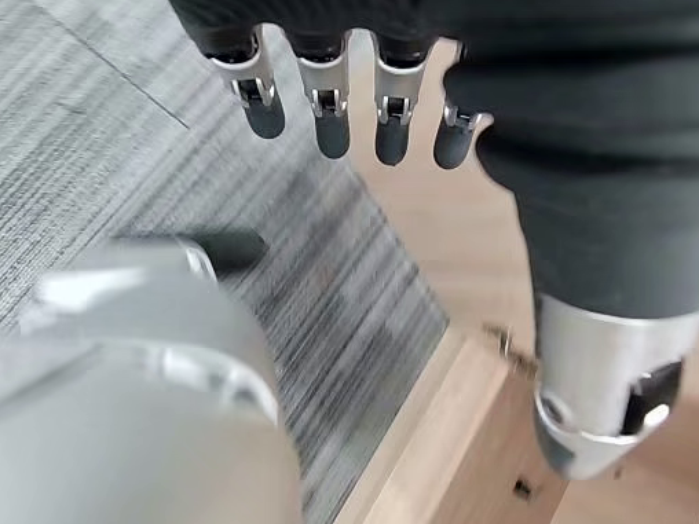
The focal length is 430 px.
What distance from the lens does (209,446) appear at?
0.16 metres

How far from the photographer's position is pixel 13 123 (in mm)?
509

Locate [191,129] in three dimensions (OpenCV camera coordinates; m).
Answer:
(-0.210, -0.176, 0.581)

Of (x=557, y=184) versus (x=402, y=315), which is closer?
(x=557, y=184)

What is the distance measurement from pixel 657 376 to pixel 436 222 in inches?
19.01

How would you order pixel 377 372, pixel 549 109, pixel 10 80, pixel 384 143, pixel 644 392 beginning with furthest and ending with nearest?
pixel 377 372
pixel 10 80
pixel 384 143
pixel 644 392
pixel 549 109

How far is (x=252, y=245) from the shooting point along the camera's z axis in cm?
60.0

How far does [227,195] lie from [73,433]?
486 mm

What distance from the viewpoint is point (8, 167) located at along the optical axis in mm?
508

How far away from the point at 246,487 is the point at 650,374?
14.0 centimetres

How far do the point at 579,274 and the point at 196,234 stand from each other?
1.864ft

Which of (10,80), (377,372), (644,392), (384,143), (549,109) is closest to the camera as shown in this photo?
(549,109)

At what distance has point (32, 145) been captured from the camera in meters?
0.52

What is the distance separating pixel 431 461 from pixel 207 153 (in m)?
0.55

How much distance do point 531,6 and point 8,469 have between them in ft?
0.54

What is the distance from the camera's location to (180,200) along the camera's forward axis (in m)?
0.57

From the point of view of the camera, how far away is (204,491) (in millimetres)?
146

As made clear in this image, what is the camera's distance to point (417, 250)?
63.7cm

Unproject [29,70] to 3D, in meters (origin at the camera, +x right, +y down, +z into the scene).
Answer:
(-0.374, -0.224, 0.515)

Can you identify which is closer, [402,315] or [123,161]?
[123,161]

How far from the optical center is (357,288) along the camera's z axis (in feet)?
2.19

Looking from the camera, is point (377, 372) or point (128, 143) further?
point (377, 372)

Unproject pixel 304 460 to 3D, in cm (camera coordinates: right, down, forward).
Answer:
(-6.6, 29.2, 63.8)
